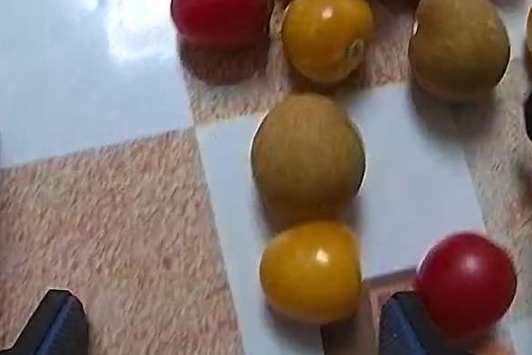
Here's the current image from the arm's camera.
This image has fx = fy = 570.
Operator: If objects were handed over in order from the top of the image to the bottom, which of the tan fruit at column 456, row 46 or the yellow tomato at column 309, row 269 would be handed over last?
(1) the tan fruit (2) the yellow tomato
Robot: (2) the yellow tomato
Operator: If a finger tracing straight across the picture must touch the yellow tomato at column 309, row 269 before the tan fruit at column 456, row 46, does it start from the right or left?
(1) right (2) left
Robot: (2) left
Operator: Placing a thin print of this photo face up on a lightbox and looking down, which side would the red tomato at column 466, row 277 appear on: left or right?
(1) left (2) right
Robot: (2) right
